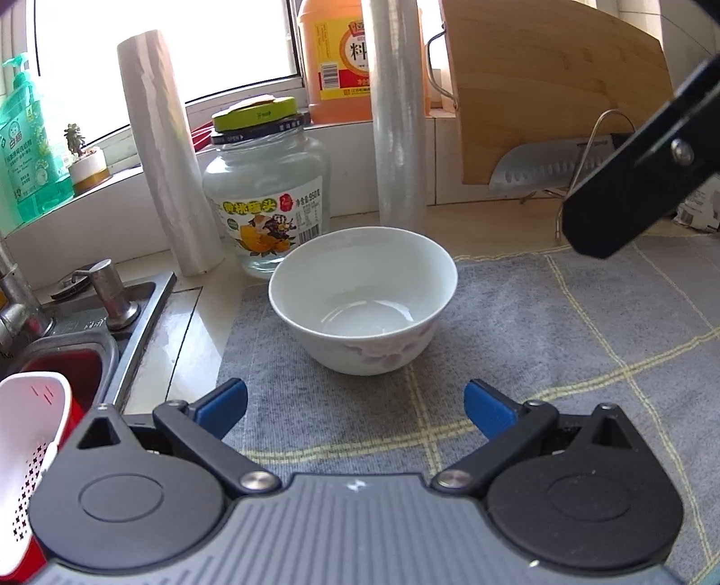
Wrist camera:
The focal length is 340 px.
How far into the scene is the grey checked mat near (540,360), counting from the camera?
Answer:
about 184mm
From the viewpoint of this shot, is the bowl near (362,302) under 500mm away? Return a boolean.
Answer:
true
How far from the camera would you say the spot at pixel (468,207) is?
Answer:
about 365mm
